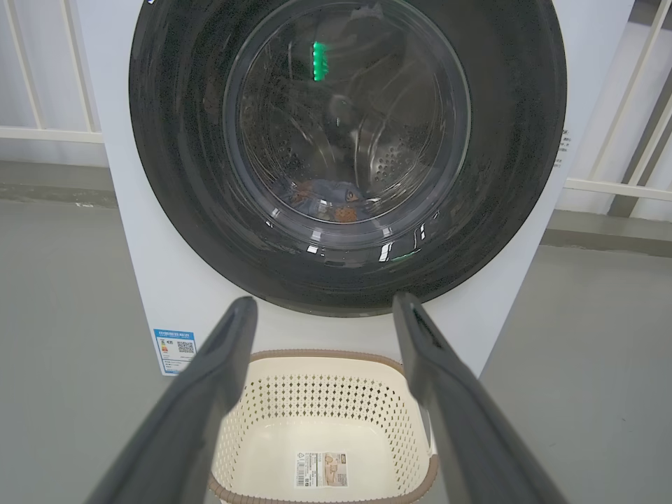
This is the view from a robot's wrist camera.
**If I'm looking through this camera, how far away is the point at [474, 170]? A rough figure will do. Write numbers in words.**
Four hundred seven millimetres

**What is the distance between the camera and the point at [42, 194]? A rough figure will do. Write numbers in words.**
One thousand thirty-five millimetres

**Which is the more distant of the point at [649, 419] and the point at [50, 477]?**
The point at [649, 419]

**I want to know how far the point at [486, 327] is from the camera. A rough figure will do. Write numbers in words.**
Five hundred sixty millimetres

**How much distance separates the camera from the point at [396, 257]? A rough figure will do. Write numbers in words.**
Four hundred sixty-one millimetres

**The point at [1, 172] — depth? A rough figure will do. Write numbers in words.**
One thousand forty millimetres

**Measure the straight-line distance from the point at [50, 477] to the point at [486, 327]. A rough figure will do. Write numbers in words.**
Six hundred seventy-five millimetres

